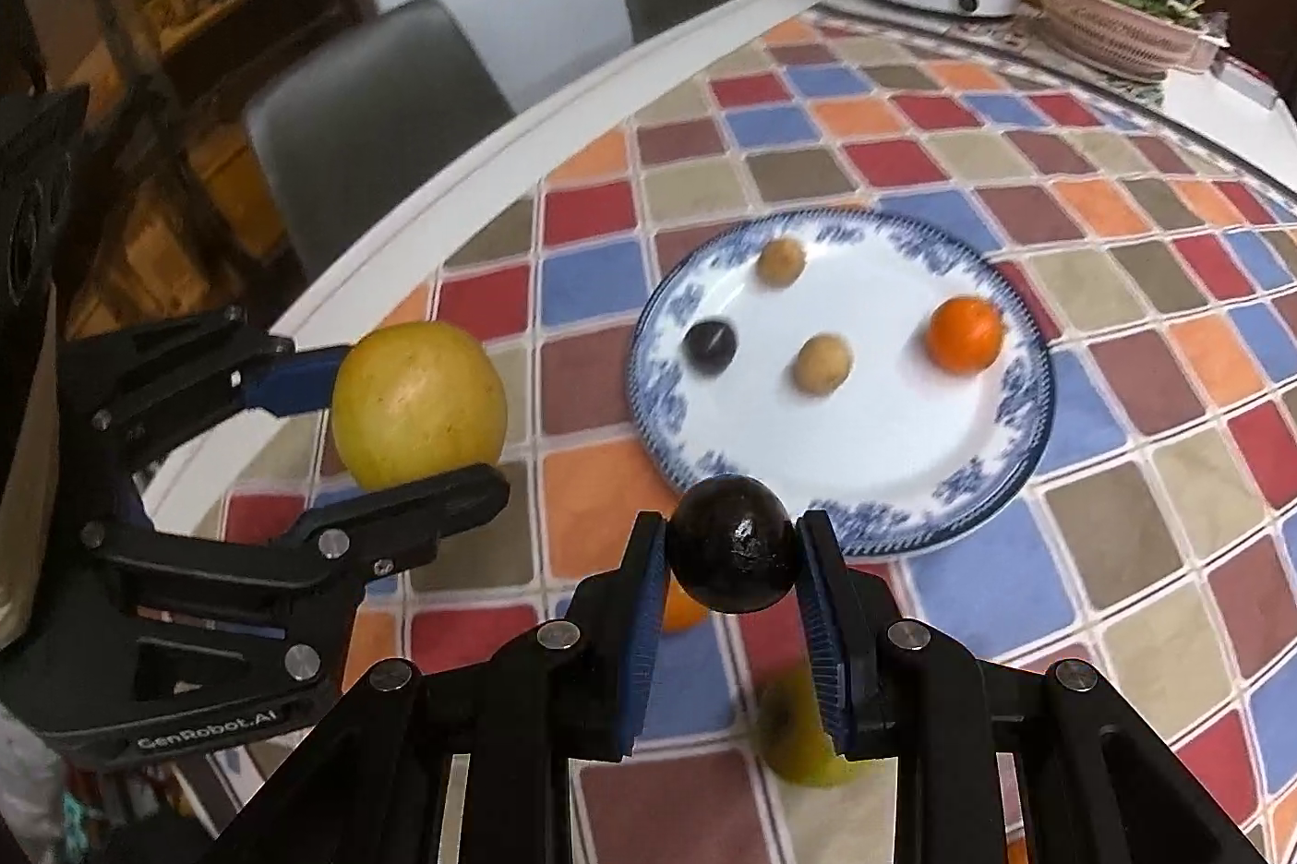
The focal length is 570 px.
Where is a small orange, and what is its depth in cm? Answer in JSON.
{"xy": [966, 329], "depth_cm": 26.3}
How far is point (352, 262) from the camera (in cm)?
39.0
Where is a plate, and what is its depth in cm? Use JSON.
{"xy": [909, 454], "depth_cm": 25.7}
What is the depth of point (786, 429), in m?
0.270
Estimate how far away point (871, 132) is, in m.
0.429
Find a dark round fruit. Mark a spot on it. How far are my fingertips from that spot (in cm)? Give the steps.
Where the fingertips would meet: pixel (736, 533), depth ≈ 12.9 cm
Dark round fruit: pixel (730, 537), depth ≈ 10.3 cm
Forward = object depth - fingertip depth = 10.3 - 12.9 = -2.6 cm
Right of the fingertips ≈ -0.1 cm
Down from the fingertips ≈ -0.6 cm
Straight-line distance = sqrt(forward^2 + right^2 + down^2) = sqrt((-2.6)^2 + (-0.1)^2 + (-0.6)^2) = 2.7 cm
